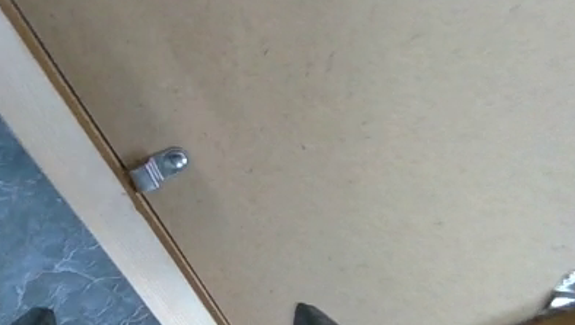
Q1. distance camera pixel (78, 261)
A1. Roughly 7.3 inches from the viewpoint.

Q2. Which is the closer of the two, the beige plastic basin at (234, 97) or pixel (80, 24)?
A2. This photo doesn't show any beige plastic basin.

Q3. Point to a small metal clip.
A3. (158, 166)

